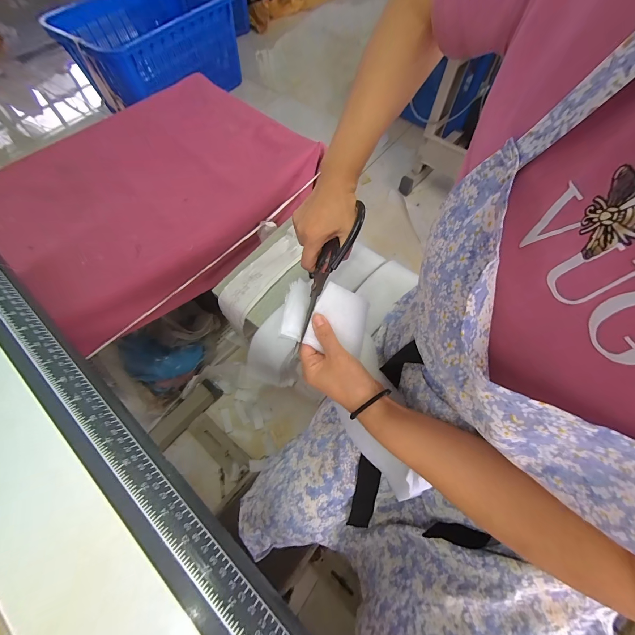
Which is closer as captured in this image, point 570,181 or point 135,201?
point 570,181

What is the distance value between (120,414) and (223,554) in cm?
15.1

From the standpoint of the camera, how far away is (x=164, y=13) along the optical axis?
149.3 centimetres

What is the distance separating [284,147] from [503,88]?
610 mm

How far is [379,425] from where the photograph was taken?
0.28 metres

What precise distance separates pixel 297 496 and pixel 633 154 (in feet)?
1.45

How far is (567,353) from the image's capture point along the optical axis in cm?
14.9

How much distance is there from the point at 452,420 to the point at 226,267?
0.59 metres

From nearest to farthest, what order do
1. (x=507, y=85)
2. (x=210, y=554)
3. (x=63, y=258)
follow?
(x=507, y=85)
(x=210, y=554)
(x=63, y=258)

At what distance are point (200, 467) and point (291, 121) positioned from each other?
1.94m

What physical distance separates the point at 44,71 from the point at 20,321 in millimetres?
2375

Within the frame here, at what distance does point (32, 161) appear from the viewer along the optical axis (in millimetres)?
647

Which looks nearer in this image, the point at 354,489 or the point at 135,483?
the point at 135,483

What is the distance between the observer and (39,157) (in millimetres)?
649

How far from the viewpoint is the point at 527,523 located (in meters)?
0.21

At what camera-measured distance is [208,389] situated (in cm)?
90.2

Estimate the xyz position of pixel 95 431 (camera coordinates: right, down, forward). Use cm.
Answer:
(-18.6, 9.5, 23.6)

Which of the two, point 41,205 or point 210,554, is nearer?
point 210,554

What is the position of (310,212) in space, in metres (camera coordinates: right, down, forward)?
(-0.008, -0.125, 0.339)

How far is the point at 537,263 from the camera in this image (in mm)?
157

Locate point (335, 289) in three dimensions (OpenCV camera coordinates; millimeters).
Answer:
(21, -33, 326)

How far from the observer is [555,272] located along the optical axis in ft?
0.49

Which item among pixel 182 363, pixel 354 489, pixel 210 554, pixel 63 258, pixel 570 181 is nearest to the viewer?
pixel 570 181
